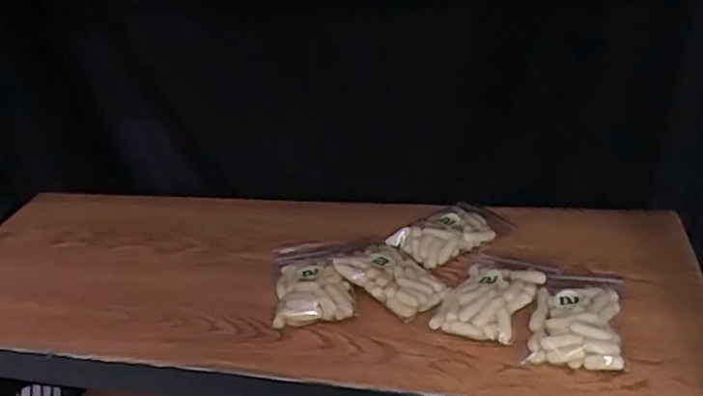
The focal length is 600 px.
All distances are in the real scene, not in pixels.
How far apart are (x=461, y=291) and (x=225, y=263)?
29.7 centimetres

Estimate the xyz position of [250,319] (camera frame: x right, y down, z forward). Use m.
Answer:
(-0.109, 0.131, 0.642)

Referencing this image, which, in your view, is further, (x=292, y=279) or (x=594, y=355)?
(x=292, y=279)

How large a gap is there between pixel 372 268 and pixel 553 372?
206 mm

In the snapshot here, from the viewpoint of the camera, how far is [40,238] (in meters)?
0.820

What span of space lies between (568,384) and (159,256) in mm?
504

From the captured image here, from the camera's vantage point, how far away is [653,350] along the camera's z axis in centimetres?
55.2

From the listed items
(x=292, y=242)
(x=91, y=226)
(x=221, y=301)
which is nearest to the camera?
(x=221, y=301)

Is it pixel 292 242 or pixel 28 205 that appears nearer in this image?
pixel 292 242

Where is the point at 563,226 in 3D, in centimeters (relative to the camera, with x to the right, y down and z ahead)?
(25.8, 3.5, 72.6)

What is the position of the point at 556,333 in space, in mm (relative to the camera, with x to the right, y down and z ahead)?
(188, 124, 546)

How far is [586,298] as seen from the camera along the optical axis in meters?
0.579

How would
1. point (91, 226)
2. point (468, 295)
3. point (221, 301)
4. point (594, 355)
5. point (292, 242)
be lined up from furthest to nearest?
point (91, 226)
point (292, 242)
point (221, 301)
point (468, 295)
point (594, 355)

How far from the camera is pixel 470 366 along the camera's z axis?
55.5cm

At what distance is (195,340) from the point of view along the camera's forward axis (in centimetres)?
62.1

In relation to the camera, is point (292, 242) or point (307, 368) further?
point (292, 242)

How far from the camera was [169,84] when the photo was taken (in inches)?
28.24

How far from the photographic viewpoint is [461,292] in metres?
0.614

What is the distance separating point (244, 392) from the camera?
0.599 metres

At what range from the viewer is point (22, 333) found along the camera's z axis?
65.3cm

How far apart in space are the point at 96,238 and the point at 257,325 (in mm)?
317

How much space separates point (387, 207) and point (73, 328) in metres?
0.397

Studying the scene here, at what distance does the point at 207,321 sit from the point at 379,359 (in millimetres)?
199
